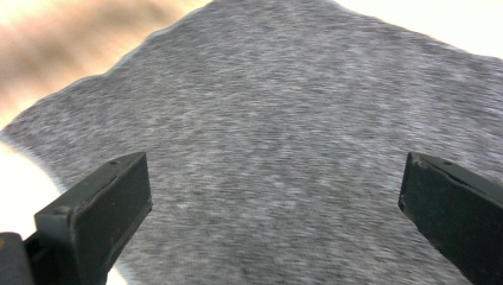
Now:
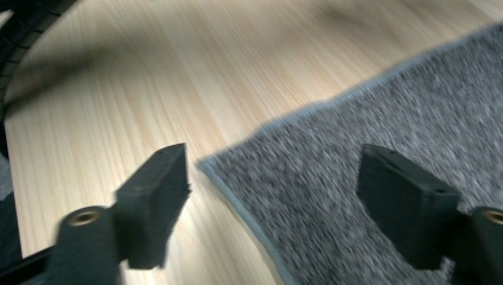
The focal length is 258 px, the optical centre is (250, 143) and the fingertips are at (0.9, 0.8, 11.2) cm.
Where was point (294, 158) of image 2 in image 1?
[72, 118]
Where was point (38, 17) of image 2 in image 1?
out of view
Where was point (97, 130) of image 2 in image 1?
out of view
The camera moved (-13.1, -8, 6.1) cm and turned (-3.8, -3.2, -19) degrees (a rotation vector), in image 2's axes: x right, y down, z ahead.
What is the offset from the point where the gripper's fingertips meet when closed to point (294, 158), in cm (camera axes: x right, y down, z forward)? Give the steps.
In image 1: (72, 118)
Lens distortion: small
With the camera's turn undone = (72, 118) rotated by (3.8, 3.2, 19) degrees = (110, 49)
Parallax in x = 110 - 294 = -184 px
Pixels from centre = 110 - 250 = -140 px
Depth = (focal length × move right - pixels from centre × move ahead) / parallax = (258 × (-13.1) - (-140) × 6.1) / (-184) = (-3379.8 - (-854)) / (-184) = -2525.8 / (-184) = 13.7 cm
Right of the camera = (x - centre x) × depth / focal length = (294 - 250) × 13.7 / 258 = 2.3 cm
Down from the camera = (y - centre y) × depth / focal length = (158 - 143) × 13.7 / 258 = 0.8 cm
From the fingertips = (right, down, depth) - fingertips = (2.3, 0.8, 13.7) - (0.9, 0.8, 11.2) = (1.4, 0.0, 2.5) cm
Between the fingers? no
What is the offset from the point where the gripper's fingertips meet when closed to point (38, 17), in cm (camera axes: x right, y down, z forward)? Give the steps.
In image 1: out of view, so can't triangulate
Depth ≈ 13.3 cm
Right of the camera = (x - centre x) × depth / focal length = (38 - 250) × 13.3 / 258 = -10.9 cm
Down from the camera = (y - centre y) × depth / focal length = (17 - 143) × 13.3 / 258 = -6.5 cm
From the fingertips = (right, down, depth) - fingertips = (-10.9, -6.5, 13.3) - (0.9, 0.8, 11.2) = (-11.8, -7.3, 2.1) cm
Between the fingers? no
